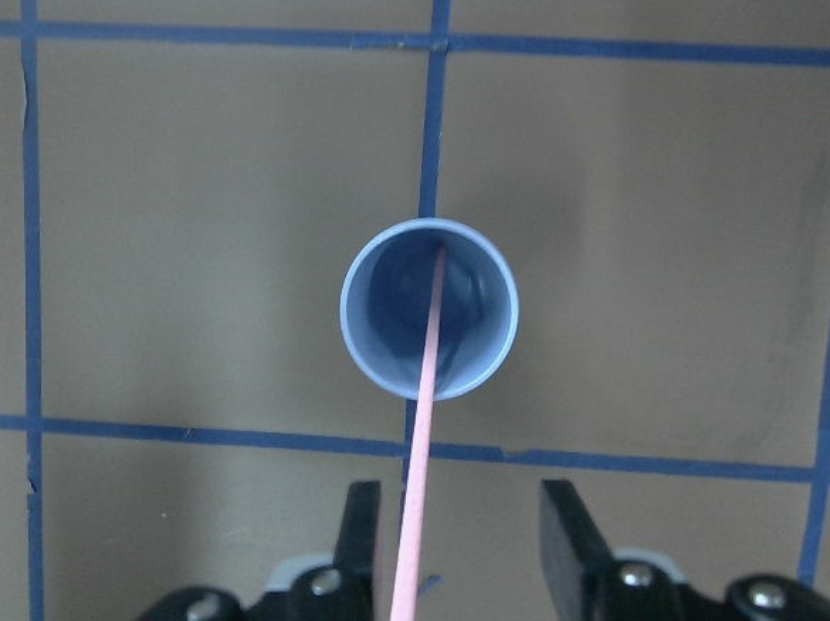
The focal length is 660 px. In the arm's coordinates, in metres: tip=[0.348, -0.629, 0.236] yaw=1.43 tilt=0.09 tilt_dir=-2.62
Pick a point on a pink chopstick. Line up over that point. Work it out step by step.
Pink chopstick: at (430, 353)
Spot straight below the gripper: (456, 398)
Gap right in the image ≈ -0.013 m
Gap up in the image ≈ 0.017 m
Image right, in the arm's axes = (cos(yaw), sin(yaw)) = (cos(1.43), sin(1.43)) = (0.140, 0.990)
Image up, in the arm's axes = (-sin(yaw), cos(yaw)) = (-0.990, 0.140)
Move = gap right · image right + gap up · image up = -0.013 · (0.140, 0.990) + 0.017 · (-0.990, 0.140) = (-0.019, -0.010) m
New position = tip + move = (0.348, -0.629) + (-0.019, -0.010) = (0.329, -0.639) m
Length of the move = √((-0.019)² + (-0.010)²) = 0.021 m
Already lined up (within 0.02 m)? 0.021 ≥ 0.02, so no
